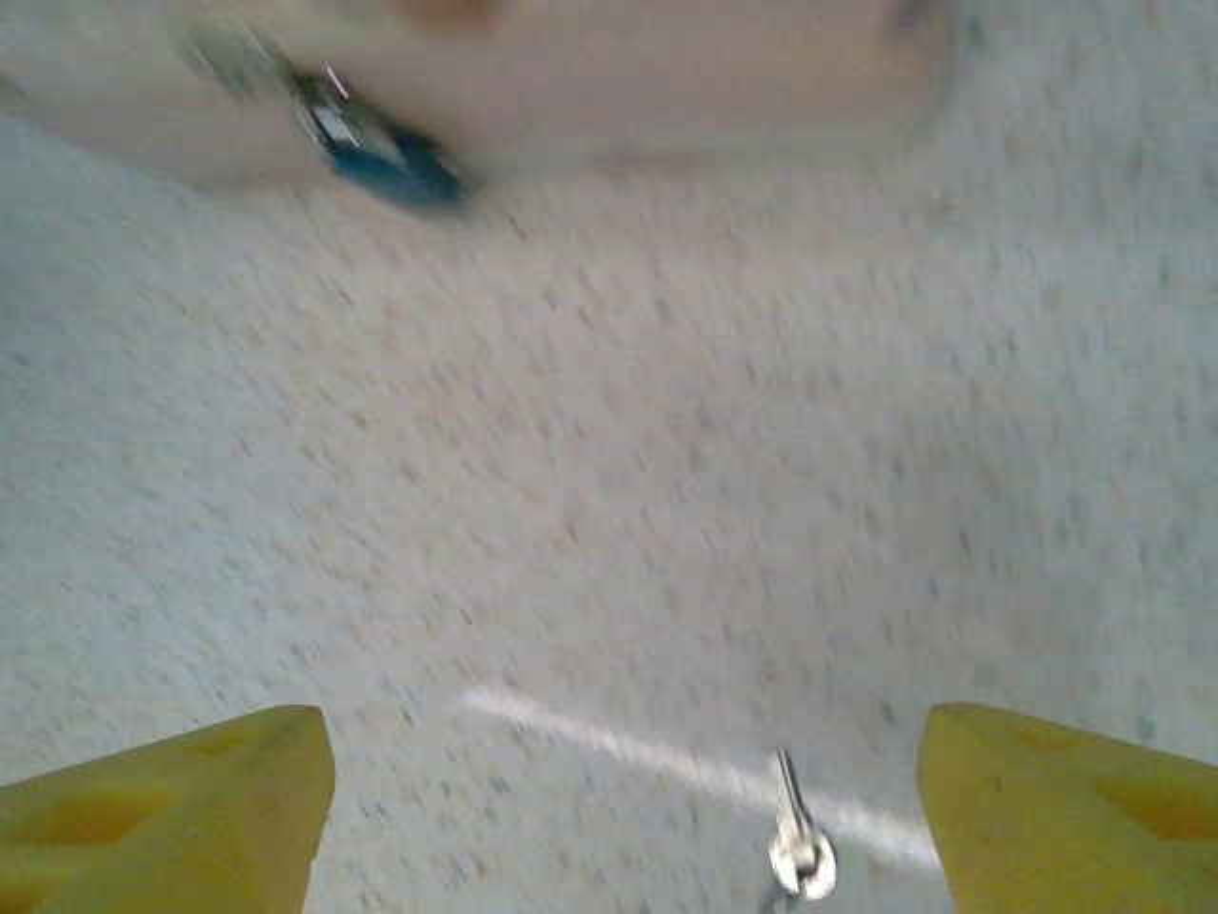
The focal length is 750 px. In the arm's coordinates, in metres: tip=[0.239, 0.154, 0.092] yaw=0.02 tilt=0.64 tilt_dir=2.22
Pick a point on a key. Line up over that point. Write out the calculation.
Key: at (800, 848)
Going straight down, the gripper lands at: (770, 629)
Offset right in the picture ≈ 0.006 m
Offset up in the picture ≈ -0.049 m
Picture right, in the arm's axes = (cos(yaw), sin(yaw)) = (cos(0.02), sin(0.02)) = (1.000, 0.020)
Picture up, in the arm's axes = (-sin(yaw), cos(yaw)) = (-0.020, 1.000)
Move = offset right × picture right + offset up × picture up = 0.006 × (1.000, 0.020) + (-0.049) × (-0.020, 1.000) = (0.007, -0.049) m
Target = tip + move = (0.239, 0.154) + (0.007, -0.049) = (0.246, 0.105) m
Distance to move = √(0.007² + (-0.049)²) = 0.049 m
Lined up before the move (within 0.02 m)? 0.049 ≥ 0.02, so no
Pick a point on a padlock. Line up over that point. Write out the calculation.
Padlock: at (391, 162)
Going straight down, the gripper lands at: (770, 629)
Offset right in the picture ≈ -0.075 m
Offset up in the picture ≈ 0.107 m
Picture right, in the arm's axes = (cos(yaw), sin(yaw)) = (cos(0.02), sin(0.02)) = (1.000, 0.020)
Picture up, in the arm's axes = (-sin(yaw), cos(yaw)) = (-0.020, 1.000)
Move = offset right × picture right + offset up × picture up = -0.075 × (1.000, 0.020) + 0.107 × (-0.020, 1.000) = (-0.077, 0.105) m
Target = tip + move = (0.239, 0.154) + (-0.077, 0.105) = (0.162, 0.259) m
Distance to move = √((-0.077)² + 0.105²) = 0.130 m
Lined up before the move (within 0.02 m)? 0.130 ≥ 0.02, so no
